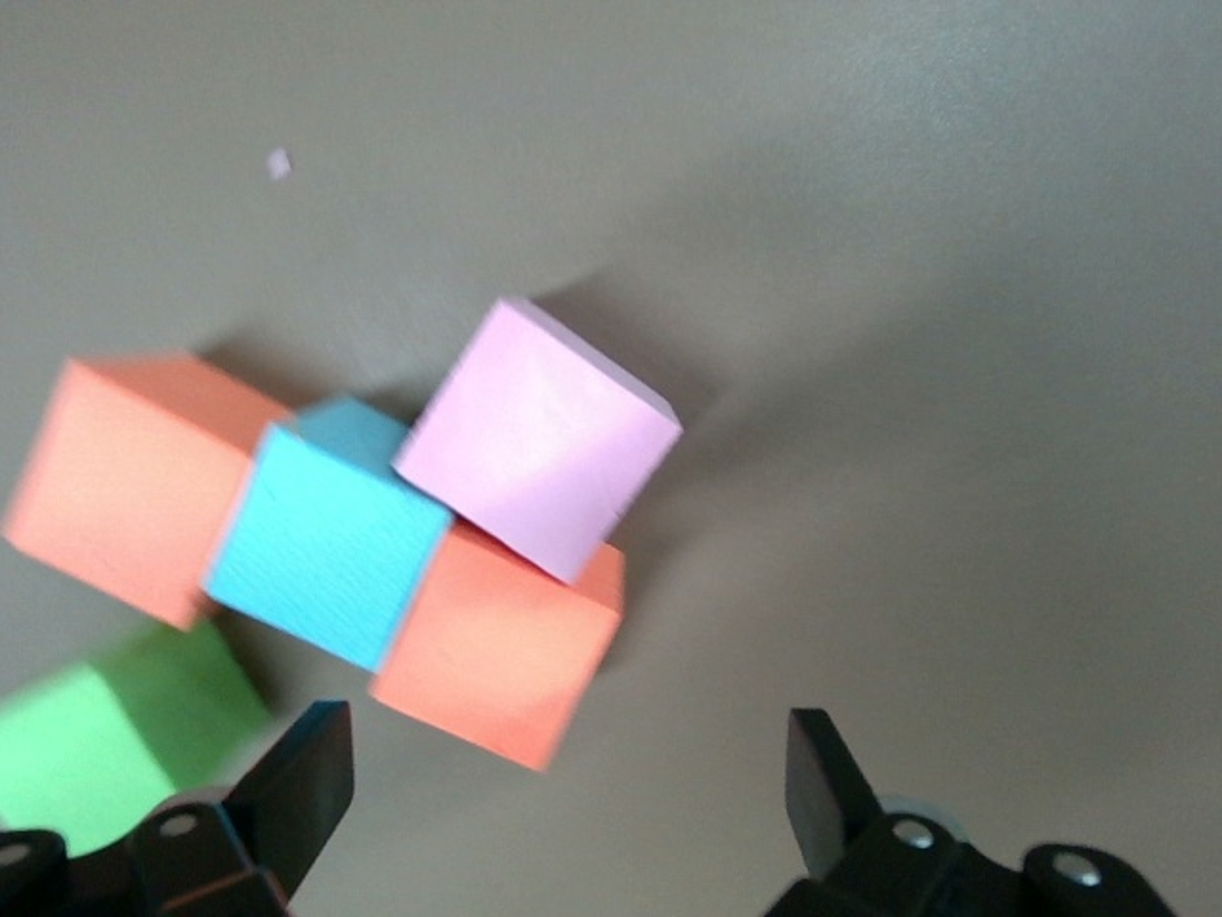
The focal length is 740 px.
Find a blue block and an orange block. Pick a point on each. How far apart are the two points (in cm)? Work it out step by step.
Blue block: pixel (333, 539), depth ≈ 22.4 cm
Orange block: pixel (142, 453), depth ≈ 22.1 cm
Gap across the image ≈ 6.2 cm
Depth gap = 22.4 - 22.1 = 0.3 cm
Distance = sqrt(gap across the image^2 + depth gap^2) = sqrt(6.2^2 + 0.3^2) = 6.2 cm
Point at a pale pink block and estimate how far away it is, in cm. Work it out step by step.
Location: (541, 438)
Edge pixels: (449, 379), (631, 499)
Span in the image = sqrt((631 - 449)^2 + (499 - 379)^2) = 218 px
Actual span ≈ 6.3 cm
Depth = focal length * actual span / span in the image = 740 * 6.3 / 218 = 21.4 cm
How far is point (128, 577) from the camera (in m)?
0.229
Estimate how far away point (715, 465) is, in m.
0.277
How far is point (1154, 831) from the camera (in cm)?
30.7
